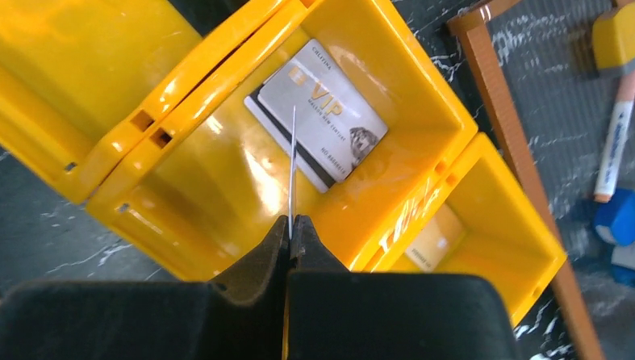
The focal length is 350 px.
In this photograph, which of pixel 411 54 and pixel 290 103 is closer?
pixel 411 54

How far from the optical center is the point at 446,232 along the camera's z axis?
295 mm

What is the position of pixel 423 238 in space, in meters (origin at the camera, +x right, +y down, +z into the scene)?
(0.086, 0.048, 0.287)

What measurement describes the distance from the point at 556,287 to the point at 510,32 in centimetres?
24.2

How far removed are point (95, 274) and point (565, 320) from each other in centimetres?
42.6

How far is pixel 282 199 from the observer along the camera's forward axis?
242 mm

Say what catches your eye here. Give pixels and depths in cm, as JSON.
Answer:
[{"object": "tray", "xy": [169, 226], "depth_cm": 18.3}]

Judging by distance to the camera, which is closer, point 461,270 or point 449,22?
point 449,22

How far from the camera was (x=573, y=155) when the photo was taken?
331mm

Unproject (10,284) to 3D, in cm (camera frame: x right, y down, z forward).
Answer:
(-17.6, 6.0, 19.5)

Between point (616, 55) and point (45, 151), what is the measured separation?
41.2cm

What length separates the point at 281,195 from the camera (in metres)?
0.241

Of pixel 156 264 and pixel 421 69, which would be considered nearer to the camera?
pixel 421 69

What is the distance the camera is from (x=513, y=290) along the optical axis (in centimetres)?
24.0

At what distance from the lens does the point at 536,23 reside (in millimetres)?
300

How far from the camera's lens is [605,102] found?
33.5cm

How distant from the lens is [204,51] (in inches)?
5.64

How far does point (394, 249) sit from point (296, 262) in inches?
4.15
